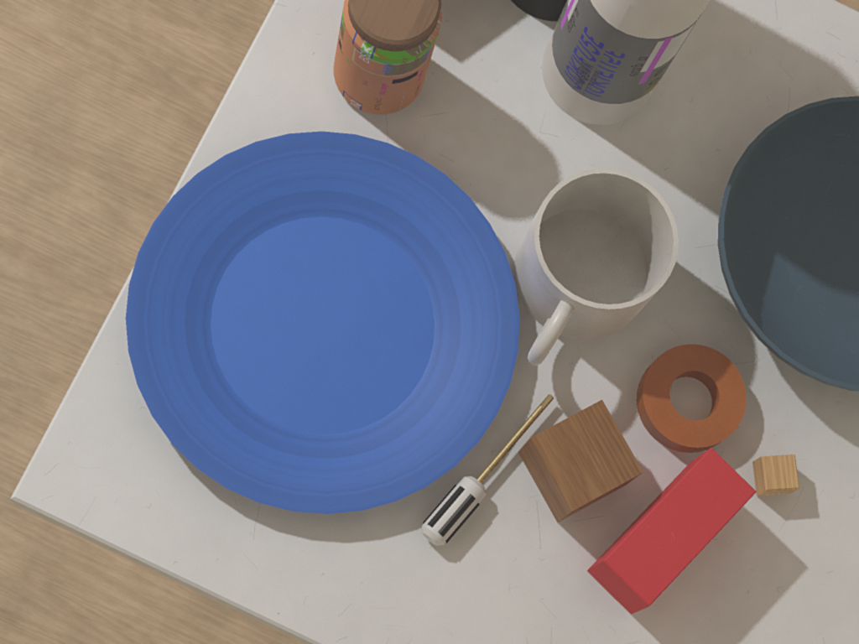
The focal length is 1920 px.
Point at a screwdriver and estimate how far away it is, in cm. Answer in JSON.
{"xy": [469, 492], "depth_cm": 117.8}
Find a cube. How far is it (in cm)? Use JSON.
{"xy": [776, 475], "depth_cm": 119.8}
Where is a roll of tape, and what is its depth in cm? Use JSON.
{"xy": [712, 377], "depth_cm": 121.2}
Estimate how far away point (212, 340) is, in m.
1.20
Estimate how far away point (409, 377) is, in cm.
120.6
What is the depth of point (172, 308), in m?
1.19
